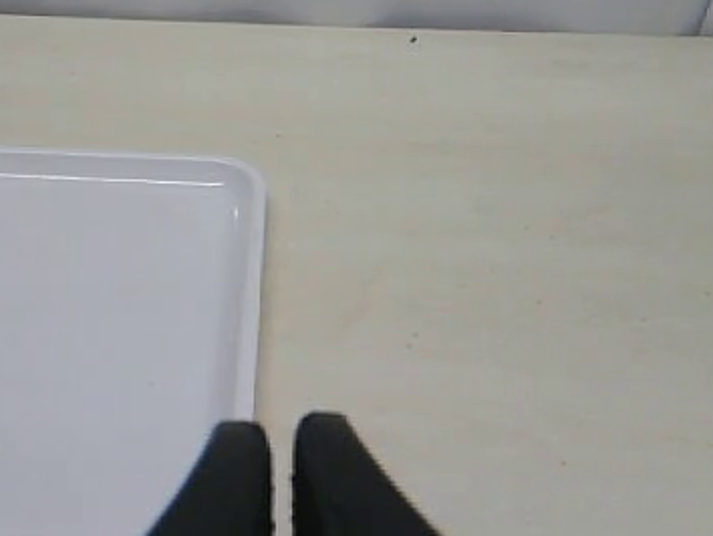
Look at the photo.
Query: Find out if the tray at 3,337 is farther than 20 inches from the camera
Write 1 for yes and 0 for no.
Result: 0
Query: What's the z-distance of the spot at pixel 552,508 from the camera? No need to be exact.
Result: Approximately 15 inches
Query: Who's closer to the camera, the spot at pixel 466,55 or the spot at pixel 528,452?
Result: The spot at pixel 528,452
